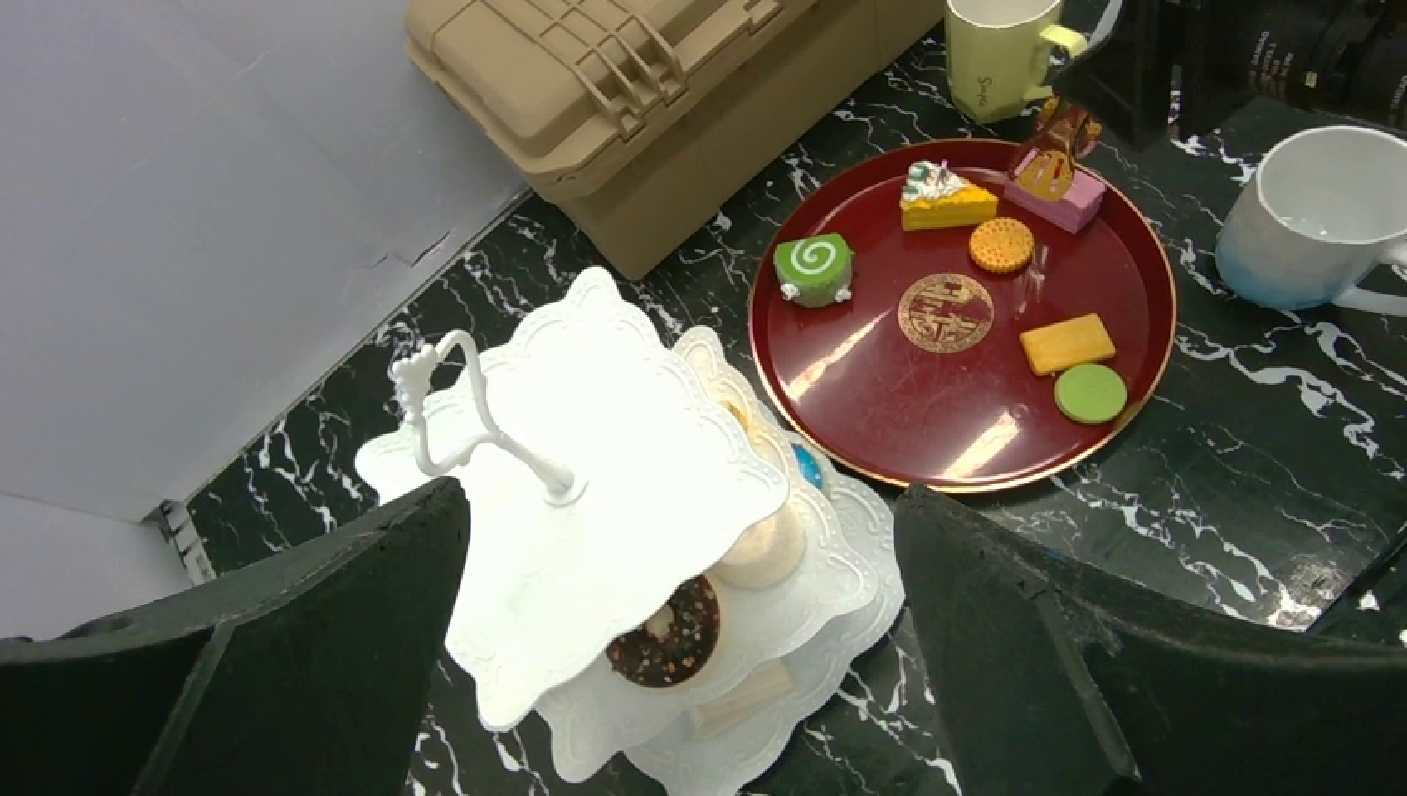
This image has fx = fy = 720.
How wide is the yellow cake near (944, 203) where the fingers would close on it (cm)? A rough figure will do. ~4cm.
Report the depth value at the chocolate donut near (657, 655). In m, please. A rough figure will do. ~0.36m.
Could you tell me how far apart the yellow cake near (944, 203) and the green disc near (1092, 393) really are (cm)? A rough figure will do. ~18cm.
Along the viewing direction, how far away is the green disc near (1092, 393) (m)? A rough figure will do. ~0.50m.
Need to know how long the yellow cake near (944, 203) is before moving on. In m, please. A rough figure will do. ~0.07m.
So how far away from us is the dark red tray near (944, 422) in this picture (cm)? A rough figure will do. ~52cm.
